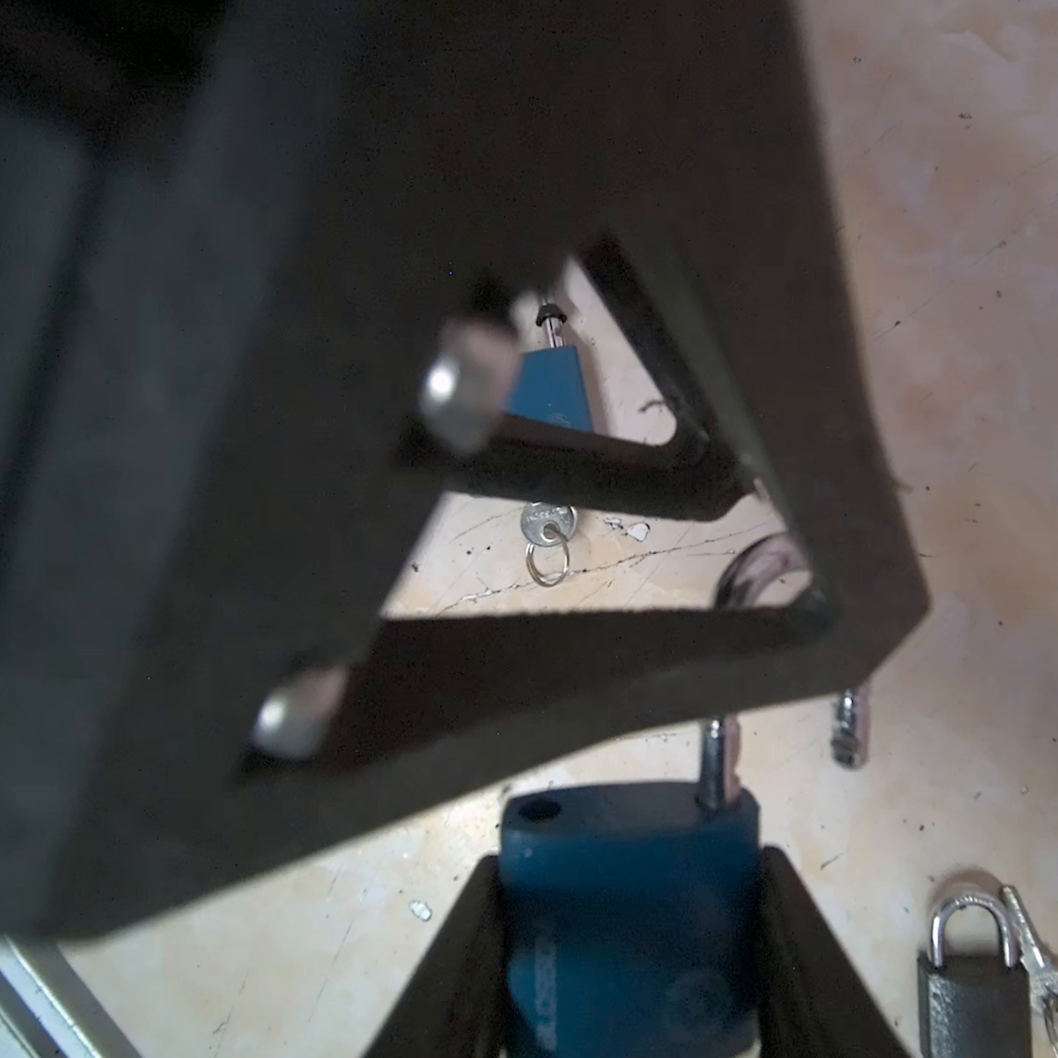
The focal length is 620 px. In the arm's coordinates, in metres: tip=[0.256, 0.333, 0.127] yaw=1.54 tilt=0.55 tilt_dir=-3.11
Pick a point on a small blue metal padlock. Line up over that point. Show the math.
Small blue metal padlock: at (629, 863)
Where the gripper would land: (612, 896)
Error right in the picture ≈ 0.004 m
Error up in the picture ≈ 0.010 m
Picture right, in the arm's axes = (cos(yaw), sin(yaw)) = (cos(1.54), sin(1.54)) = (0.031, 1.000)
Picture up, in the arm's axes = (-sin(yaw), cos(yaw)) = (-1.000, 0.031)
Move = error right × picture right + error up × picture up = 0.004 × (0.031, 1.000) + 0.010 × (-1.000, 0.031) = (-0.010, 0.004) m
Goal = tip + move = (0.256, 0.333) + (-0.010, 0.004) = (0.246, 0.337) m
Length of the move = √((-0.010)² + 0.004²) = 0.011 m
Lined up already (within 0.02 m)? 0.011 < 0.02, so yes
